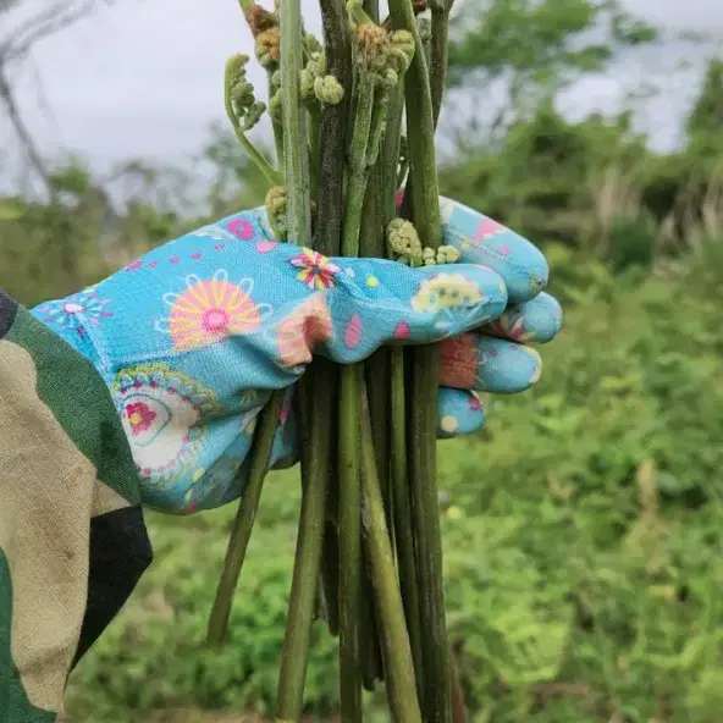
depth to the blue floral glove (m) = 0.442
3D dist the green stem near (x=351, y=546) to the blue floral glove near (x=271, y=330) (m) = 0.079
estimated depth of the green stem near (x=351, y=546) (m) = 0.456
depth reading for the spot at pixel (x=351, y=243) (m) = 0.452
less depth (the spot at pixel (x=395, y=259) vs the spot at pixel (x=71, y=533)) = spot at pixel (x=71, y=533)
real distance the spot at pixel (x=71, y=533) to the spot at pixel (x=351, y=243) (m) = 0.136
measured distance the spot at pixel (x=395, y=259) to the spot at pixel (x=101, y=319) (m) = 0.103
the spot at pixel (x=101, y=319) distance from lens (m) = 0.438
